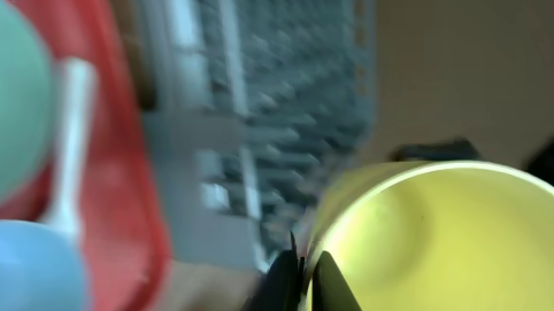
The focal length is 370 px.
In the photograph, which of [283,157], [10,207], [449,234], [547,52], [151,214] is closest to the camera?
[449,234]

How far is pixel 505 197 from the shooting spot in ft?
0.352

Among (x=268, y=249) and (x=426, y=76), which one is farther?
(x=426, y=76)

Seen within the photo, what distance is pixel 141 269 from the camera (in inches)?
13.85

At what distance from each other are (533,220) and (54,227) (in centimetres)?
27.6

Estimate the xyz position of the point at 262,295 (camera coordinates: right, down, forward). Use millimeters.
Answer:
(-2, 26, 70)

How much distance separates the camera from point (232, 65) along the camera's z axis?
28.4 centimetres

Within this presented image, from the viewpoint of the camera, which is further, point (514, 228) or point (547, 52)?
point (547, 52)

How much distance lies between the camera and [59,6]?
263mm

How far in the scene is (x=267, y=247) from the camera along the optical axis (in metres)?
0.365

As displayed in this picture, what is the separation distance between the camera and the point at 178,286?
1.318 feet

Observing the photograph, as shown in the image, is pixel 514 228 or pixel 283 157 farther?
pixel 283 157

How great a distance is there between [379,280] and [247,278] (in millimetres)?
402

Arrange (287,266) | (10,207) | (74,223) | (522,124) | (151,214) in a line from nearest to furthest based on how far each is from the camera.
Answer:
(287,266) < (10,207) < (74,223) < (151,214) < (522,124)

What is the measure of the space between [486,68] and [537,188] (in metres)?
0.677

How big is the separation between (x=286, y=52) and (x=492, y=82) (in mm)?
417

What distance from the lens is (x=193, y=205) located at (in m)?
0.355

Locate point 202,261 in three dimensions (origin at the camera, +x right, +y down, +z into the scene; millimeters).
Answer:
(-72, 104, 381)

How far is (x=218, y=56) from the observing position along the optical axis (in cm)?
28.5

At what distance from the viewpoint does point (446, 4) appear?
0.642 m

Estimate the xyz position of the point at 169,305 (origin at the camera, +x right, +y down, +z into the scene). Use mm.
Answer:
(-106, 150, 390)

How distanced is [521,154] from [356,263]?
0.707 meters

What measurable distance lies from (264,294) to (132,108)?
0.906 feet
